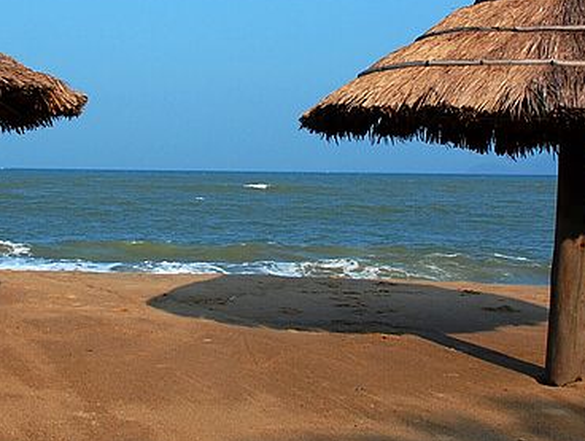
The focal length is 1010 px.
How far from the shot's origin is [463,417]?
234 inches

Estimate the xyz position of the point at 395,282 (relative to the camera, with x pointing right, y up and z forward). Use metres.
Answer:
(1.23, -0.75, 12.51)

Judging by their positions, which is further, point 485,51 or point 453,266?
point 453,266

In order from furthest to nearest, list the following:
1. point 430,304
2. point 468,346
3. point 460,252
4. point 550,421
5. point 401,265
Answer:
point 460,252 → point 401,265 → point 430,304 → point 468,346 → point 550,421

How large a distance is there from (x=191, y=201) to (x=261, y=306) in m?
33.9

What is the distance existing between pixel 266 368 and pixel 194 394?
0.81 meters

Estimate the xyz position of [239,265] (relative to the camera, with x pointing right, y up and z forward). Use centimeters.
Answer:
(-93, -77, 1760)

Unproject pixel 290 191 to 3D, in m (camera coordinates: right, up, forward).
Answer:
(-0.17, 1.62, 57.14)

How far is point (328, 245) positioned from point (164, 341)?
1611 centimetres

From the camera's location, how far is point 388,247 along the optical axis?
2345cm

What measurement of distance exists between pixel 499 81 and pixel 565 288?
147 centimetres

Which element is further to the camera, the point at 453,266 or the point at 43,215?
the point at 43,215

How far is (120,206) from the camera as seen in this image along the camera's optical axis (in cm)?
3936

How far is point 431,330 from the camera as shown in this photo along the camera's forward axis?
8619 mm

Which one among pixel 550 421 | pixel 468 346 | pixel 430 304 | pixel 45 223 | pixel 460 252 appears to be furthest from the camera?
pixel 45 223

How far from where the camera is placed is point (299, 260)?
18.6 m

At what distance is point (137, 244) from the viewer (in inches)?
814

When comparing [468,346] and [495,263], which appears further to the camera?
[495,263]

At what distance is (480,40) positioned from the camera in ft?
20.8

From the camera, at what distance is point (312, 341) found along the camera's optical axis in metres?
7.93

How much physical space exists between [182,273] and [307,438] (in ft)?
28.7

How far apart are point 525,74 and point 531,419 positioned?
1.97 meters

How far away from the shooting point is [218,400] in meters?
6.20
